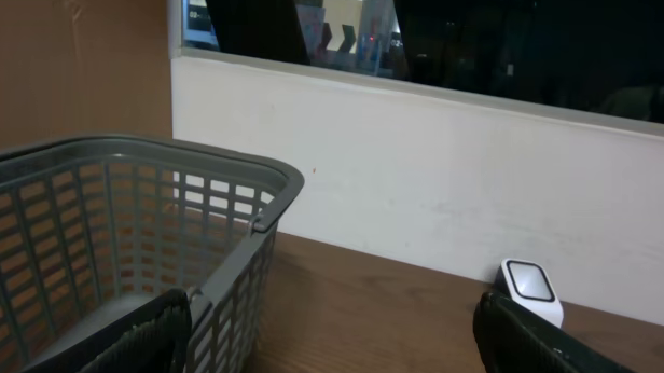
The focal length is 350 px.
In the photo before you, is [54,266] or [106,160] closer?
[54,266]

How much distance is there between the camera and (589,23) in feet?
1.997

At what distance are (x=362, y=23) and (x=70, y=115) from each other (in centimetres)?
53.8

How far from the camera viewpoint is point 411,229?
760 mm

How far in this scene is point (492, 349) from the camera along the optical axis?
85mm

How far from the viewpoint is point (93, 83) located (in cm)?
57.8

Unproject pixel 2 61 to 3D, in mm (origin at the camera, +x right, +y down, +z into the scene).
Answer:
(-423, -160, 443)

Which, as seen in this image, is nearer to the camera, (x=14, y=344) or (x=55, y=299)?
(x=14, y=344)

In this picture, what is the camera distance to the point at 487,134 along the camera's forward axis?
66.7 centimetres

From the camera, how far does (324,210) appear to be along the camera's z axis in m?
0.794

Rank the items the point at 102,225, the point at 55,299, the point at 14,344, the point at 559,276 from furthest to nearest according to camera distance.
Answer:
the point at 559,276 > the point at 102,225 > the point at 55,299 > the point at 14,344

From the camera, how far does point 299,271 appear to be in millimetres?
698

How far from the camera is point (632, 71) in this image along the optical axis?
62.0cm

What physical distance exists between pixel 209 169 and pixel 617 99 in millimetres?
722

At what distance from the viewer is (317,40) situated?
71.8 cm

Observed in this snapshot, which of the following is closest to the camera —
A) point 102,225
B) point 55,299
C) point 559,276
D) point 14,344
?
point 14,344

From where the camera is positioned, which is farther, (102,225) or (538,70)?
(538,70)

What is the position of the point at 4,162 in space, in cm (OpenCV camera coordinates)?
(-32.6, -2.4, 34.3)

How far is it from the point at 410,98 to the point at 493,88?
163 mm

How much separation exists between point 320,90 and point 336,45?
9.7 cm

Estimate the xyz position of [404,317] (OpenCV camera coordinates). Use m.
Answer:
(0.127, 0.230, 0.614)

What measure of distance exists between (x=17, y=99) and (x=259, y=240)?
17.53 inches

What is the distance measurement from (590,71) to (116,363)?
80.2 centimetres
